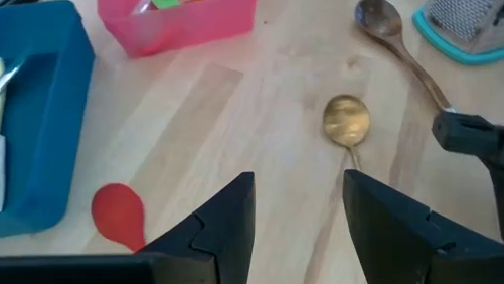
Prompt: If this photo were rotated a quarter turn clockwise, which part would the red spoon located at (117, 205) end up in, bottom or top?
A) bottom B) top
Response: B

Prompt: On a mirror-reversed display of this view, which side of the red spoon located at (117, 205) would the gold spoon located at (347, 116) show up on, right or left?
A) left B) right
Response: A

Prompt: If I slice the image with a vertical cut through the gripper, which piece, left or right, would not contain the gold spoon located at (347, 116)?
A) left B) right
Response: A

